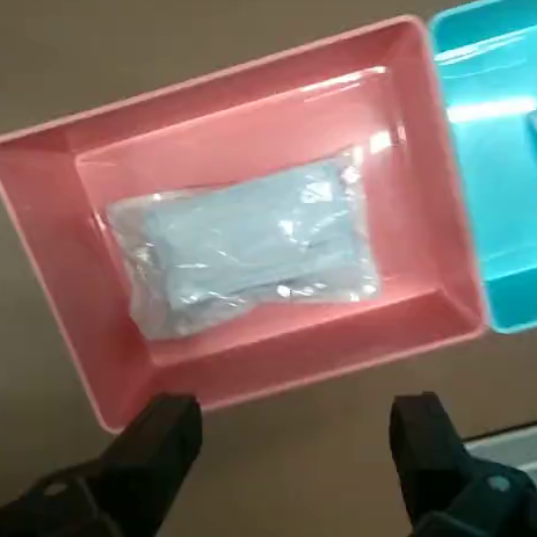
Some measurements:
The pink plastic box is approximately 32cm in width.
